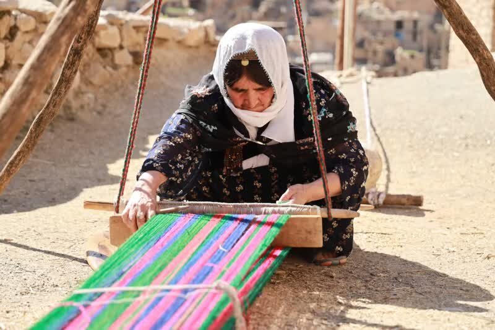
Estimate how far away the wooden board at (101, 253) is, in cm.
320.9
